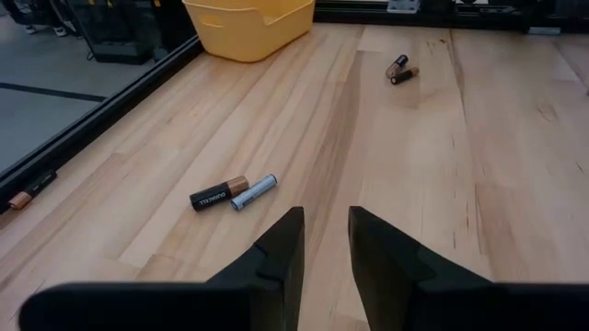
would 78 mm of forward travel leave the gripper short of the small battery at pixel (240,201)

yes

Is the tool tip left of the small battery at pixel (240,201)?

no

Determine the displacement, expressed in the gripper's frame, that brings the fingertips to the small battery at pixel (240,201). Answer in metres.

It's 0.056 m left, 0.053 m down and 0.121 m forward in the gripper's frame.

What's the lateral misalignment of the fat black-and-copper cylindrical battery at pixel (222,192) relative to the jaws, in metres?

Maybe 0.072 m left.

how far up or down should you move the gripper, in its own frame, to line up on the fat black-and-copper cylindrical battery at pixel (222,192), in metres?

Go 0.048 m down.

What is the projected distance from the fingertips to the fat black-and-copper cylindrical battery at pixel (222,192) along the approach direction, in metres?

Still 0.129 m.

